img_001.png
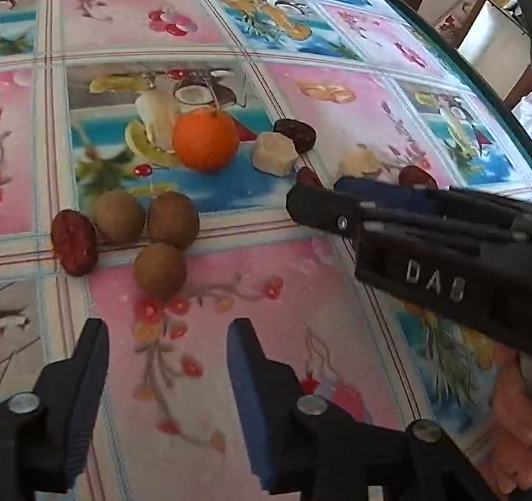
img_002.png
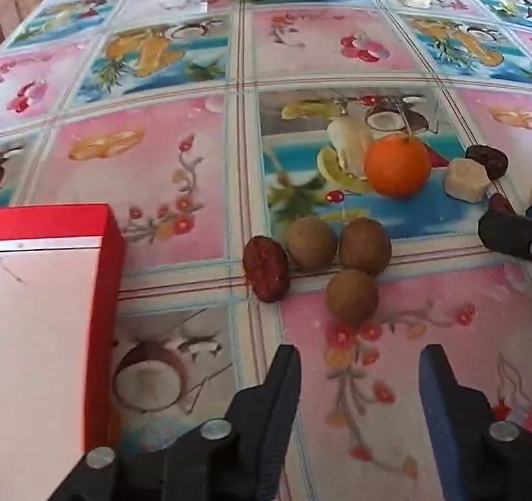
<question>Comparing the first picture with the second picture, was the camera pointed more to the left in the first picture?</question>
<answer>no</answer>
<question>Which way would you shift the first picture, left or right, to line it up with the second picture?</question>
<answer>right</answer>
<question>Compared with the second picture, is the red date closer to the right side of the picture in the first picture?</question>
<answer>no</answer>
